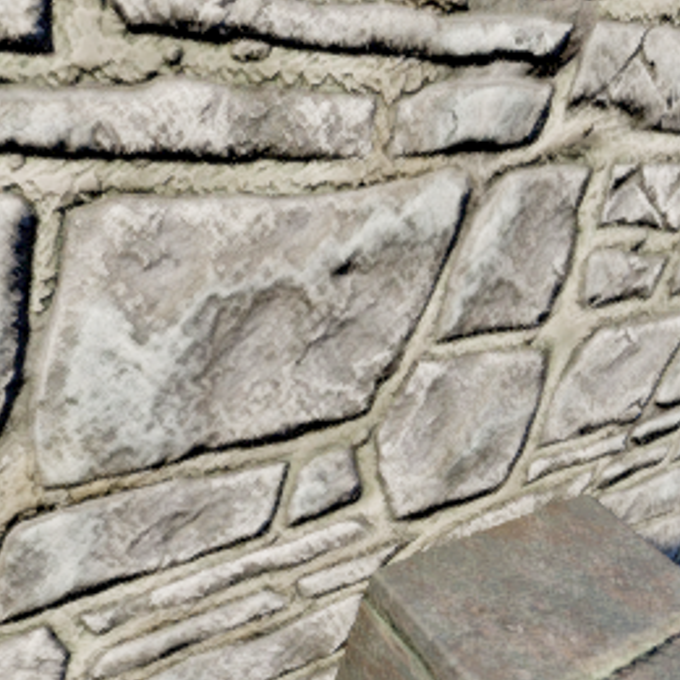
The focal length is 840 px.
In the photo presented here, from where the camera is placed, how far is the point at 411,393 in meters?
1.97

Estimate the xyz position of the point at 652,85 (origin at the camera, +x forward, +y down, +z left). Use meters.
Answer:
(1.89, -0.55, -0.66)

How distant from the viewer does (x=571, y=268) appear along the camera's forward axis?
6.86 ft

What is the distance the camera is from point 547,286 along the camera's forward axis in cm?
207

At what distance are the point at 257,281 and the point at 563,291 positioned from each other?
94cm

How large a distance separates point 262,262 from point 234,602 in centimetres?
93

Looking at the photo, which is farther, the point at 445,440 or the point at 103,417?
the point at 445,440

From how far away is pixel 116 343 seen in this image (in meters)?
1.38

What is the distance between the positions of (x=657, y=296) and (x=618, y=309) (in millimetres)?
168

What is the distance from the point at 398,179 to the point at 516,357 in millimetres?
752

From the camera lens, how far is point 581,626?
232 centimetres

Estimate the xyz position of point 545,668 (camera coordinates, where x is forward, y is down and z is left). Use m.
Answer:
(2.16, 0.83, -0.51)

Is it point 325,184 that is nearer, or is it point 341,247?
point 325,184

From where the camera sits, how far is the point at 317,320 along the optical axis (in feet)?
5.39

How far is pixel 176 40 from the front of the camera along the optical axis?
3.82 ft

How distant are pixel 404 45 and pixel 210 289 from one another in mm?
520

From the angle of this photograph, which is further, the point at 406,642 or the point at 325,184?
the point at 406,642

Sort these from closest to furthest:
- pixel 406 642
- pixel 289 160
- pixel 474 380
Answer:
pixel 289 160, pixel 474 380, pixel 406 642

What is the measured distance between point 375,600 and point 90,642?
85cm

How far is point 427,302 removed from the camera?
182 cm

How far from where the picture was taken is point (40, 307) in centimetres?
125

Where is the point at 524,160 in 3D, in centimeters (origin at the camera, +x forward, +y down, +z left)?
(177, -37, -37)

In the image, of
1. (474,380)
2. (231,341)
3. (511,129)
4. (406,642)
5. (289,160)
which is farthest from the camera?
(406,642)
